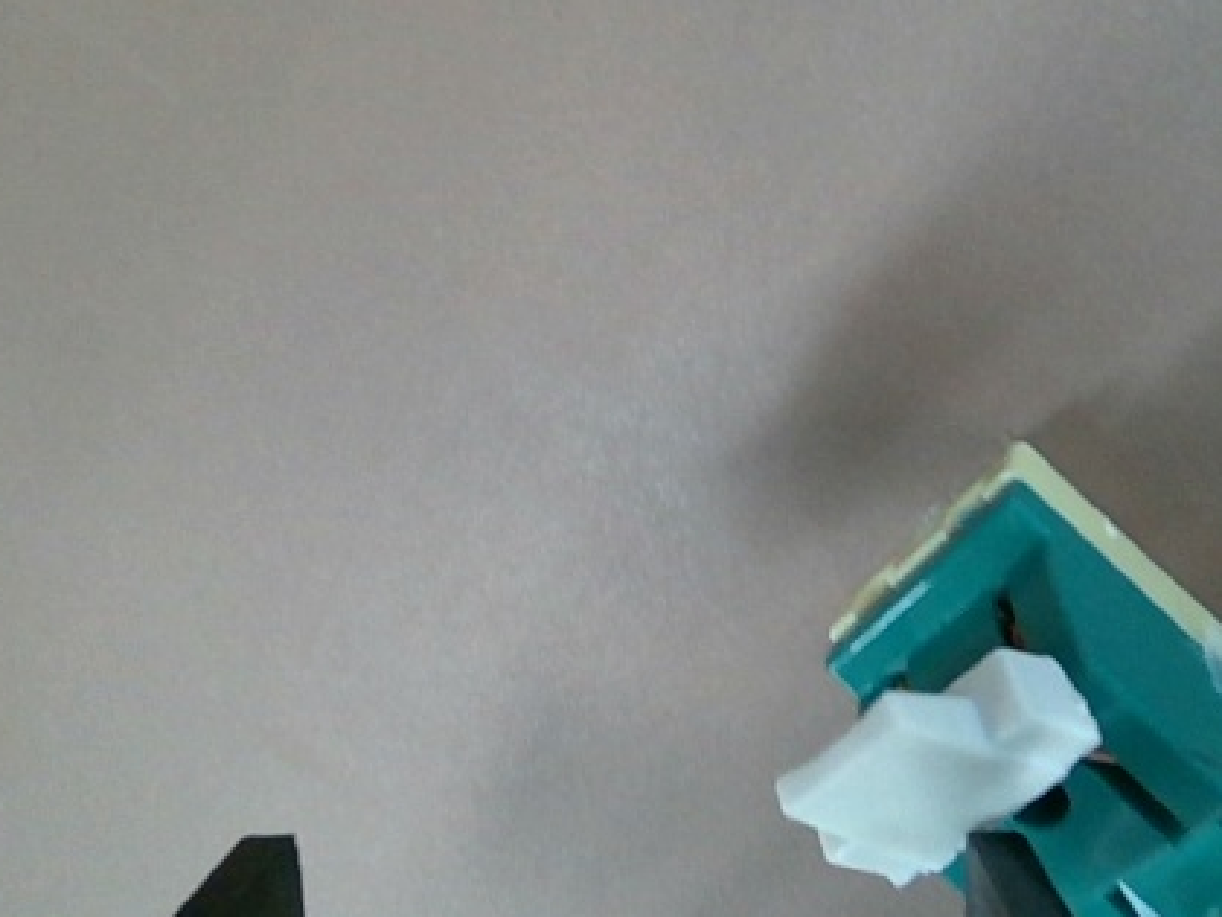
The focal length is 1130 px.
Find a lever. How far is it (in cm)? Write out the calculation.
Position in the image: (932, 778)
Endpoints: (822, 849), (1063, 670)
Size in pixels = √((1063 - 822)² + (849 - 670)²) = 300 px
Actual size ≈ 4.2 cm
Depth = focal length × actual size / size in pixels = 1130 × 4.2 / 300 = 15.8 cm
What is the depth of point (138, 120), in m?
0.225
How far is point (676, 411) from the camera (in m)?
0.204
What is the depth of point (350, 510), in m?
0.236
